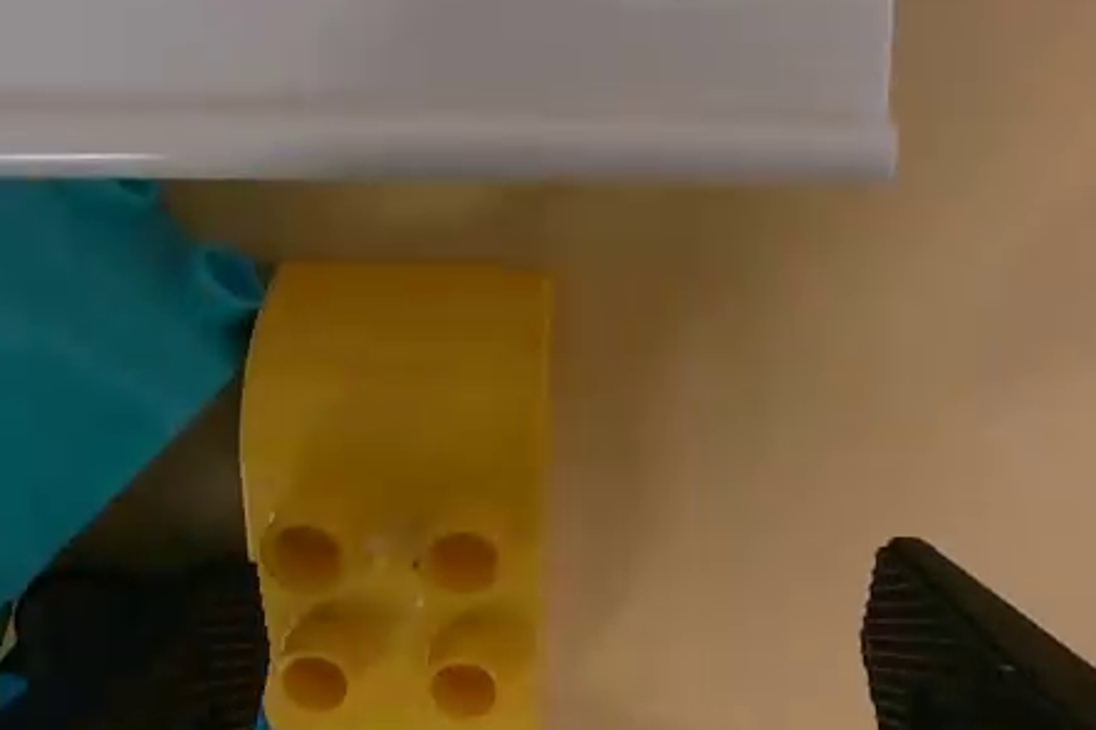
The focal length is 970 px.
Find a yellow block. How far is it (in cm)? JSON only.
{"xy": [397, 377], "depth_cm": 10.0}
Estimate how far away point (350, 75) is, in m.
0.07
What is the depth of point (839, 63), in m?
0.07
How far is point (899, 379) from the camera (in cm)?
11.6
